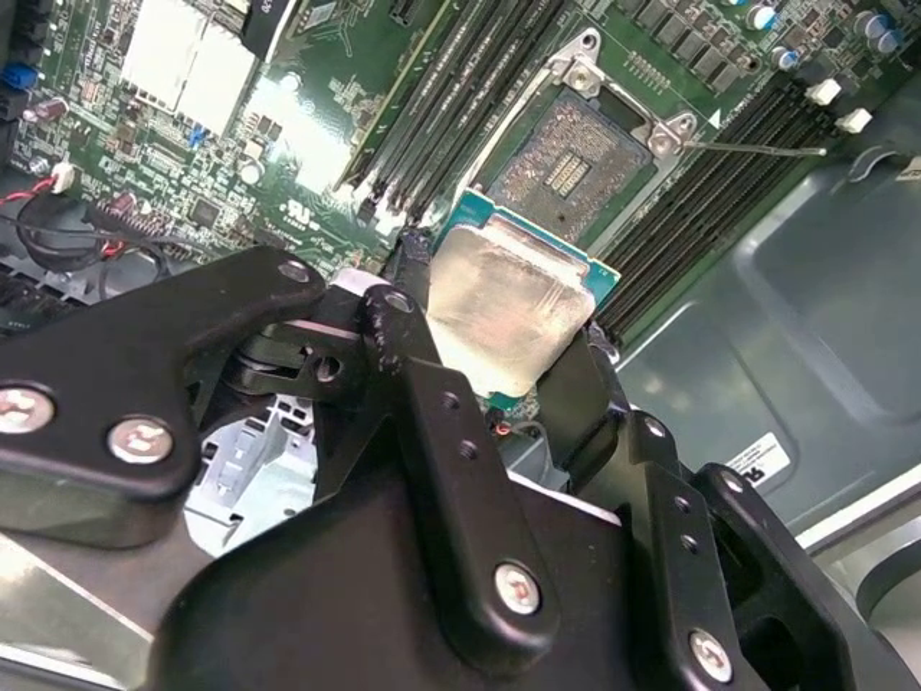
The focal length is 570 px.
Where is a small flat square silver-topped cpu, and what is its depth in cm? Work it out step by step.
Location: (510, 304)
Opposite edges: (430, 262), (567, 345)
Apparent size = sqrt((567 - 430)^2 + (345 - 262)^2) = 160 px
True size ≈ 4.2 cm
Distance = focal length * true size / apparent size = 570 * 4.2 / 160 = 15.0 cm
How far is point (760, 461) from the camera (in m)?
0.211
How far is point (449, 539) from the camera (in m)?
0.064
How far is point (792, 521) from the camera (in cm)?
18.2
